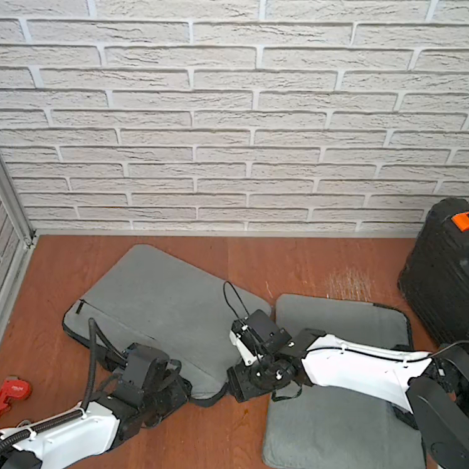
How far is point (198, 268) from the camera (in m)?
1.131
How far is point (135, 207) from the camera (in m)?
1.209
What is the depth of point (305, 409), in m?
0.885
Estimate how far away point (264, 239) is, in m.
1.228
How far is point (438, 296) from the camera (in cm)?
95.1
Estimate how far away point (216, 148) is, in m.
1.074
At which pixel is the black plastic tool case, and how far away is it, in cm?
(463, 287), 87.7 cm
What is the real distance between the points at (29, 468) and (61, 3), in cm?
79.7
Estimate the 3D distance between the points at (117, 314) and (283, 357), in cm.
47.5
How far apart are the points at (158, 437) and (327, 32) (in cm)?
84.4
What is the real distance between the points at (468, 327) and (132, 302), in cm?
70.1
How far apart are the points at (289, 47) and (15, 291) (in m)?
0.845
